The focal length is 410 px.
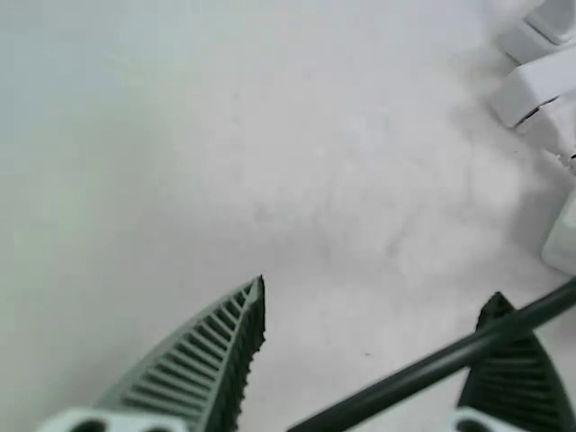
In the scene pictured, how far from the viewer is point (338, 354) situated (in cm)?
18.2

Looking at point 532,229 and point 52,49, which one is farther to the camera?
point 52,49

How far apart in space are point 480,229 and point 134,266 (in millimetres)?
169

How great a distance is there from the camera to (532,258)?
0.19 m

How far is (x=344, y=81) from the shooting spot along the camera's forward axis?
0.750 ft

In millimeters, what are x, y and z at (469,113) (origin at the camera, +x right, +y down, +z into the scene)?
(96, -55, 217)

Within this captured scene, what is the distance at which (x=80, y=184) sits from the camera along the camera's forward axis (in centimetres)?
21.8

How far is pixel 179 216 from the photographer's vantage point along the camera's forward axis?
0.684 feet

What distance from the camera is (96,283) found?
199 mm

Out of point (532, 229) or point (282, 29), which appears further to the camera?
point (282, 29)

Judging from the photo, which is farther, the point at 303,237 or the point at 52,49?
the point at 52,49

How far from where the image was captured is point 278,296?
192 mm

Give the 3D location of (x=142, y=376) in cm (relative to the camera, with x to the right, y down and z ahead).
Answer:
(-3.0, 3.3, 8.5)

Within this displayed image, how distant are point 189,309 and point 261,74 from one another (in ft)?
0.45

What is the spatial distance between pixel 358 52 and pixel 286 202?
10.0cm

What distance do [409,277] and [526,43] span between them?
0.464 ft

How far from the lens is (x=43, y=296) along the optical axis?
19.9cm
